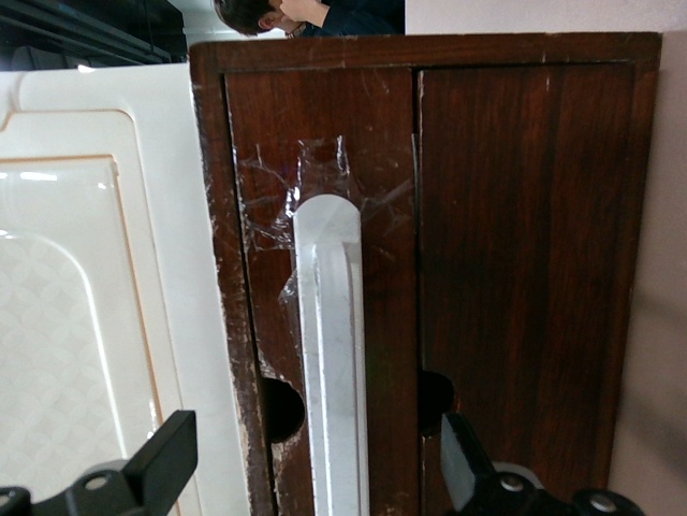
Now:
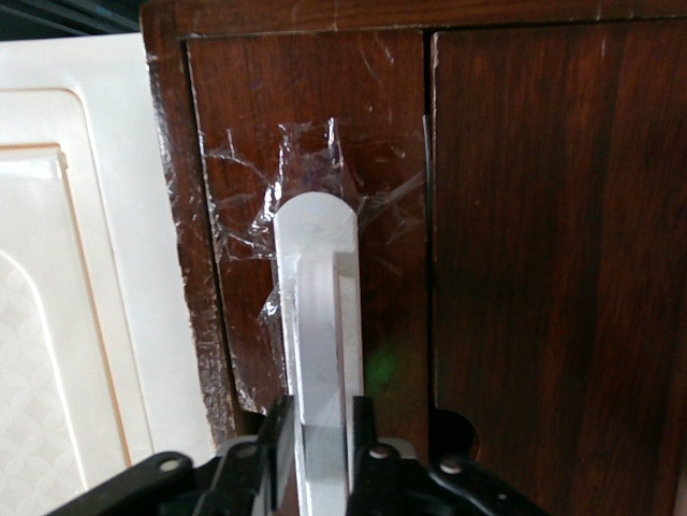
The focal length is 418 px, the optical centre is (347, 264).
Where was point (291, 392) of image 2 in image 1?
[306, 360]
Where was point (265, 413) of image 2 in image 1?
[283, 378]
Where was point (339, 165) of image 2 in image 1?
[346, 172]
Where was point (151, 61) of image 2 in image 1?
[196, 90]
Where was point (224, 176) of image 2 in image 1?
[253, 182]
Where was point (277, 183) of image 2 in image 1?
[296, 187]
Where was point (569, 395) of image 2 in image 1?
[529, 357]
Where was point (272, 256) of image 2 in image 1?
[291, 246]
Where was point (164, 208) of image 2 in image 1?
[201, 207]
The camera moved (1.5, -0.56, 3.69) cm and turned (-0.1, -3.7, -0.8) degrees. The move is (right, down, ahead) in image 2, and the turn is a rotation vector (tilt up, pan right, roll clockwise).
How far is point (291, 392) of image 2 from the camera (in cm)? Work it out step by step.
In image 1: (306, 360)
Lens distortion: small
Without the rotation = (306, 360) rotated by (0.1, 3.7, 0.8) degrees = (332, 358)
Parallax in x = 332 - 291 = 41 px
Pixels from centre = 332 - 347 = -15 px
Depth = (focal length · move right - pixels from centre · move ahead) / parallax = (418 · 1.5 - (-15) · 3.69) / 41 = (627 - (-55.35)) / 41 = 682.35 / 41 = 16.6 cm
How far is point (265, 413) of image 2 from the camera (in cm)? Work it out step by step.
In image 1: (283, 378)
Lens distortion: small
Without the rotation = (283, 378) rotated by (0.1, 3.7, 0.8) degrees = (309, 376)
Parallax in x = 309 - 265 = 44 px
Pixels from centre = 309 - 347 = -38 px
Depth = (focal length · move right - pixels from centre · move ahead) / parallax = (418 · 1.5 - (-38) · 3.69) / 44 = (627 - (-140.22)) / 44 = 767.22 / 44 = 17.4 cm
